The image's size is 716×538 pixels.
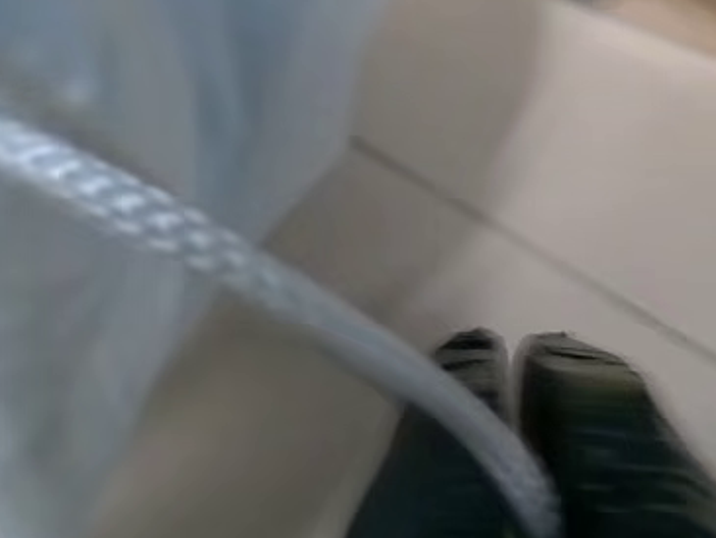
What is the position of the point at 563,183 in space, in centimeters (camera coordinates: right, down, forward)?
(4.4, -1.8, 16.2)

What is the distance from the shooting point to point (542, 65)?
0.188 metres

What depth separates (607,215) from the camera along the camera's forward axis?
0.157 metres

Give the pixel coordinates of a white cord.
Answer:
[234, 258]

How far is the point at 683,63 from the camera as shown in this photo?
0.645ft

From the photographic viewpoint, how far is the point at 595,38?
198 mm

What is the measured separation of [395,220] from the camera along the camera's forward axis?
148mm

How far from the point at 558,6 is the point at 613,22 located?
0.050 ft

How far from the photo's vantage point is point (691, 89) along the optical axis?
0.190m

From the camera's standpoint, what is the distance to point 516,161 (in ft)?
0.537

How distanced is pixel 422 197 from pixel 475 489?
0.329 ft

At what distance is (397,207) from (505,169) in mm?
28

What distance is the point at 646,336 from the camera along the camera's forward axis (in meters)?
0.137

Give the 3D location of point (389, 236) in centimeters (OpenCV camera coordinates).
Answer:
(0.6, -0.6, 14.5)

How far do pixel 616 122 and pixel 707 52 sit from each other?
47mm
